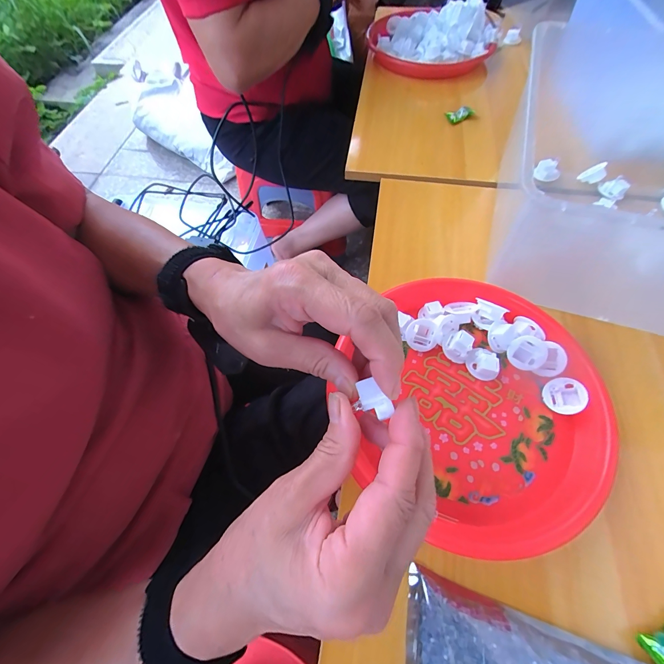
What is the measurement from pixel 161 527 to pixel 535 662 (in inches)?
11.14

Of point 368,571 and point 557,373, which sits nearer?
point 368,571

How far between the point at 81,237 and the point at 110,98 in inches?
63.98

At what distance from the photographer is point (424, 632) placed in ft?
0.718

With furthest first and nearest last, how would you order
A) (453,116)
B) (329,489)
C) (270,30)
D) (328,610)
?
(453,116), (270,30), (329,489), (328,610)

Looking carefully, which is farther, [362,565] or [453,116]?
[453,116]

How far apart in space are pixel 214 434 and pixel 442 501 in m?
0.219

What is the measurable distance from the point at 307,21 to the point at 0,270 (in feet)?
1.675

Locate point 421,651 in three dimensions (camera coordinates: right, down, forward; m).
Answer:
(0.060, 0.214, 0.213)

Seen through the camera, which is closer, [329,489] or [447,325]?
[329,489]

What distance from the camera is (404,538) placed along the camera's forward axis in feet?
0.440

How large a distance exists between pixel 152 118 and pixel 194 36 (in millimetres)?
852

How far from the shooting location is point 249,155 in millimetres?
635

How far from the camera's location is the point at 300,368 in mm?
181

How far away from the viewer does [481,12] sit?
528mm

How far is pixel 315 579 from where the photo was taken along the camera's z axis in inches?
4.74

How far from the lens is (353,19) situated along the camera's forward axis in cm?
84.1

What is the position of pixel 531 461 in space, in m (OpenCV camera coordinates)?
(0.174, 0.113, 0.277)

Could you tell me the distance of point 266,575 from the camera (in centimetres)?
13.2

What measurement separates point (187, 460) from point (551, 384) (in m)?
0.346

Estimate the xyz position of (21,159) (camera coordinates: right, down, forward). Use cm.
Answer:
(-20.1, -11.2, 20.6)

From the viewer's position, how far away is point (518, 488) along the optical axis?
0.881 feet

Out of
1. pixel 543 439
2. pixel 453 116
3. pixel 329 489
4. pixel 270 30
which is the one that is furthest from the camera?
pixel 453 116
